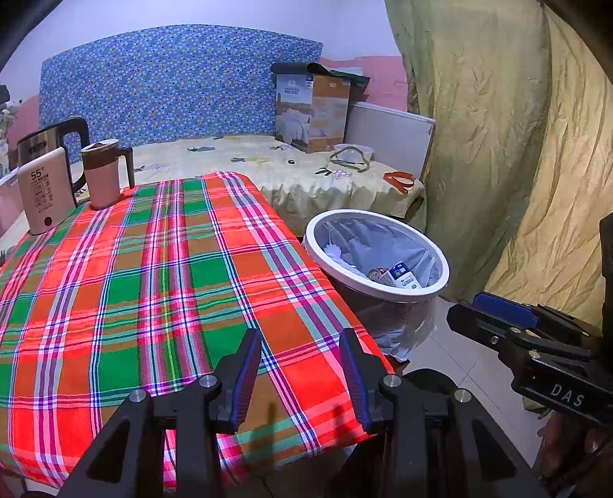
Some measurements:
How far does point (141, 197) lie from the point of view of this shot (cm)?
41.0 centimetres

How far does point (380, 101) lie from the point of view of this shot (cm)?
126.1 centimetres

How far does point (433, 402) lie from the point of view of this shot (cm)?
6.3 centimetres

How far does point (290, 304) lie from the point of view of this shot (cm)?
24.2 centimetres

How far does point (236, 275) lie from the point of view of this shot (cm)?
26.6 centimetres

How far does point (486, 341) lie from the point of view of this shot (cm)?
10.0 centimetres

